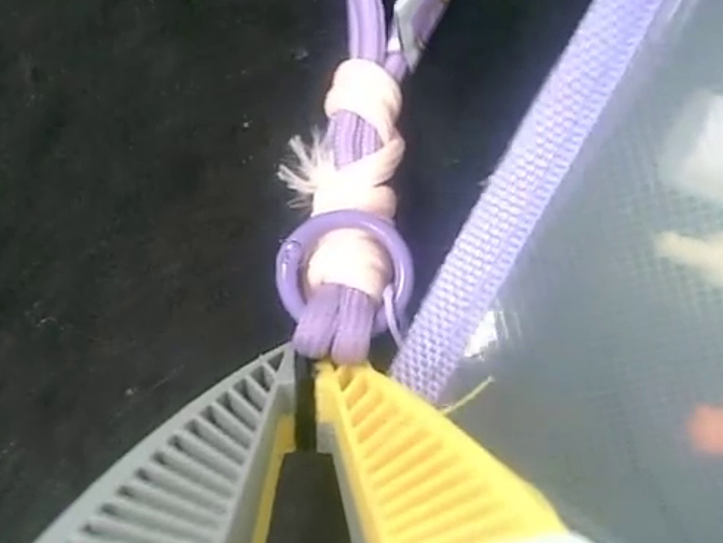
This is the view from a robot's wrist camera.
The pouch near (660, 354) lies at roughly 14.0 cm from the camera.
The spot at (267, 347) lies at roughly 15.0 cm from the camera.
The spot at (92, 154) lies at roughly 15.2 cm from the camera.
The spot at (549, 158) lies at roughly 14.2 cm from the camera.
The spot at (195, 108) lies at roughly 15.1 cm from the camera.
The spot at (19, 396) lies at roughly 14.9 cm from the camera.
